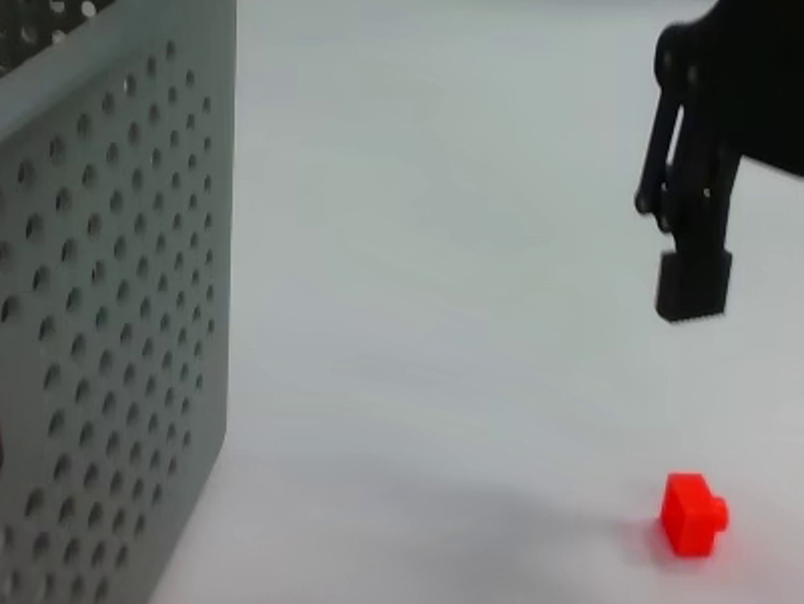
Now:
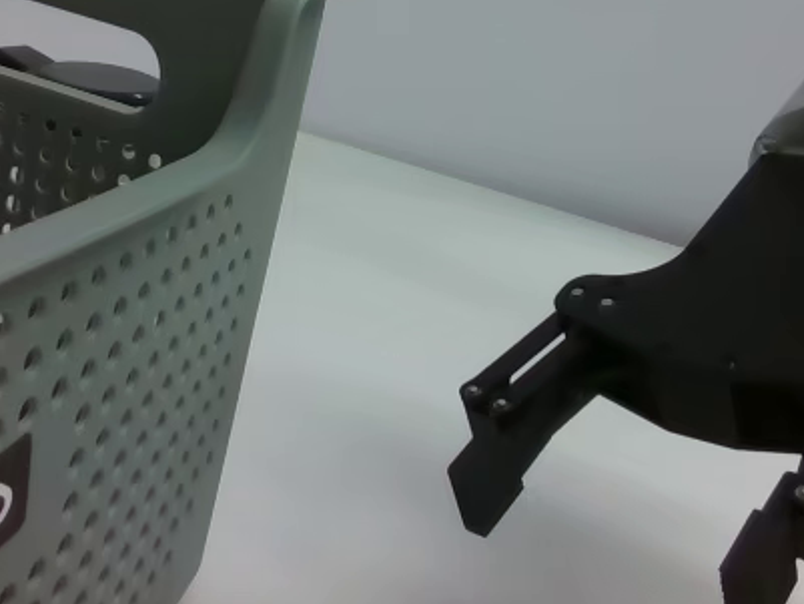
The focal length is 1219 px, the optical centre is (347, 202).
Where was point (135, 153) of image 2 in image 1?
[64, 4]
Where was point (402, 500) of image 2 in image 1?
[426, 318]
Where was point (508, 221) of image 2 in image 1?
out of view
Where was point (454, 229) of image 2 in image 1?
[435, 17]
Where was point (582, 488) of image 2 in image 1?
[612, 270]
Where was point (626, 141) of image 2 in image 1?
out of view
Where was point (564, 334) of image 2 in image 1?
moved
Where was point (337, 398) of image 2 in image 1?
[342, 222]
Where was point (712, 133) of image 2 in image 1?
out of view
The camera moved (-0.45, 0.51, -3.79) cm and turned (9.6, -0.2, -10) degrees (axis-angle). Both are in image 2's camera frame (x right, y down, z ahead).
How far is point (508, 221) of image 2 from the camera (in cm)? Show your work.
In image 1: out of view, so can't triangulate
Depth by eye ≈ 78.2 cm
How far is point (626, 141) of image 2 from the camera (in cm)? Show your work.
In image 1: out of view, so can't triangulate
Depth by eye ≈ 83.4 cm
